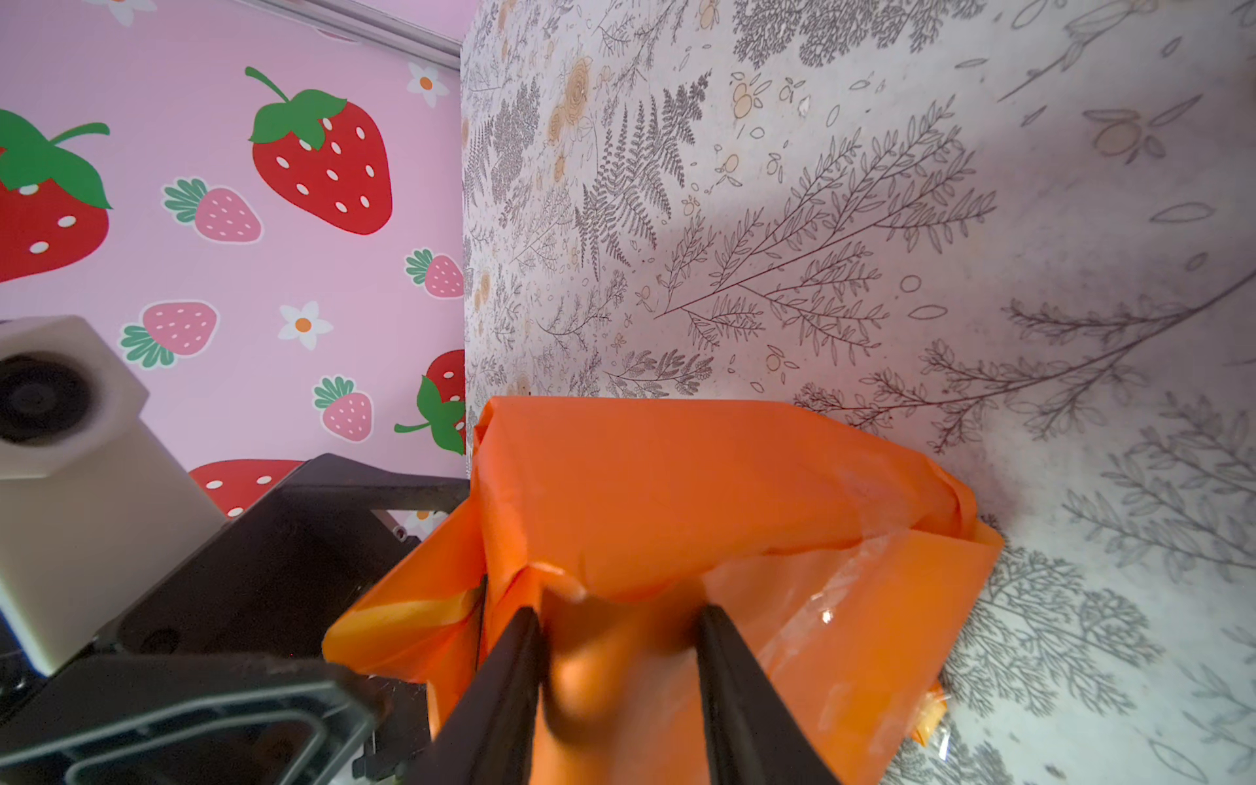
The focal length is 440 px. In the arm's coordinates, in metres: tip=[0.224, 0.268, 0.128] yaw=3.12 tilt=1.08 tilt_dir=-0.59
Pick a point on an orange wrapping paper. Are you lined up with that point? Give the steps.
Orange wrapping paper: pixel (839, 516)
Where the gripper would land if lowered vertically: (623, 635)
Error right in the picture ≈ 0.018 m
Error up in the picture ≈ 0.021 m
Picture right, in the arm's axes = (cos(yaw), sin(yaw)) = (cos(3.12), sin(3.12)) = (-1.000, 0.022)
Picture up, in the arm's axes = (-sin(yaw), cos(yaw)) = (-0.022, -1.000)
Move = error right × picture right + error up × picture up = 0.018 × (-1.000, 0.022) + 0.021 × (-0.022, -1.000) = (-0.018, -0.021) m
Target = tip + move = (0.224, 0.268) + (-0.018, -0.021) = (0.206, 0.247) m
Length of the move = √((-0.018)² + (-0.021)²) = 0.028 m
Lined up (within 0.02 m)? 0.028 ≥ 0.02, so no
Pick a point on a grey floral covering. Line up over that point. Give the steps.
Grey floral covering: pixel (905, 216)
Where the gripper would land if lowered vertically: (623, 635)
Error right in the picture ≈ 0.005 m
Error up in the picture ≈ 0.109 m
Picture right, in the arm's axes = (cos(yaw), sin(yaw)) = (cos(3.12), sin(3.12)) = (-1.000, 0.022)
Picture up, in the arm's axes = (-sin(yaw), cos(yaw)) = (-0.022, -1.000)
Move = error right × picture right + error up × picture up = 0.005 × (-1.000, 0.022) + 0.109 × (-0.022, -1.000) = (-0.007, -0.109) m
Target = tip + move = (0.224, 0.268) + (-0.007, -0.109) = (0.217, 0.159) m
Length of the move = √((-0.007)² + (-0.109)²) = 0.109 m
Lined up to begin with (within 0.02 m)? 0.109 ≥ 0.02, so no
